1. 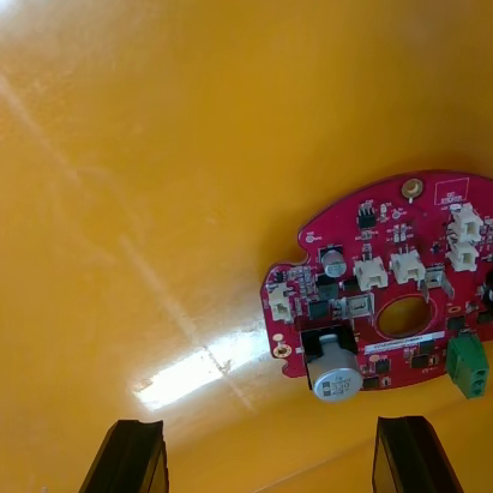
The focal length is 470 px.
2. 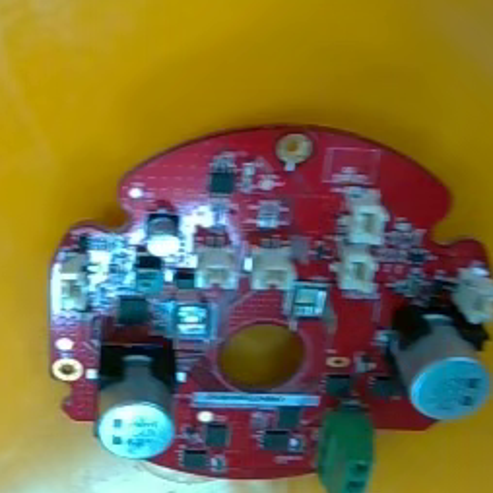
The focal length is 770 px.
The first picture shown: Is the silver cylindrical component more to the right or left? Right.
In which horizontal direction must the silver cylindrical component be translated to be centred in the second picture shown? Right.
